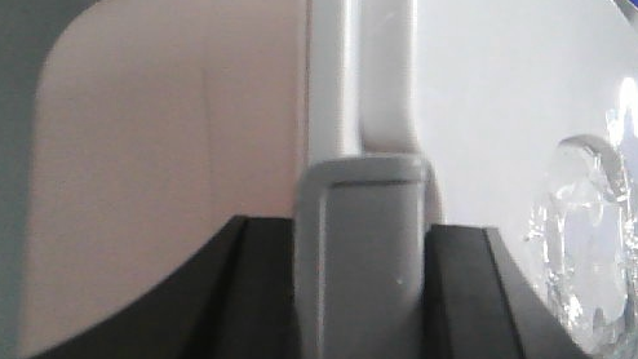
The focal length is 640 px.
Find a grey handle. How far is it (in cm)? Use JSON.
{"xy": [359, 239], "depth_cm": 9.9}
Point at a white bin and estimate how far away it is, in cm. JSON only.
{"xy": [172, 134], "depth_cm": 30.8}
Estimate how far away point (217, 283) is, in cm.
9.0
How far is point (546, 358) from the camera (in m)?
0.077
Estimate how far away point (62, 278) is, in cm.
33.3
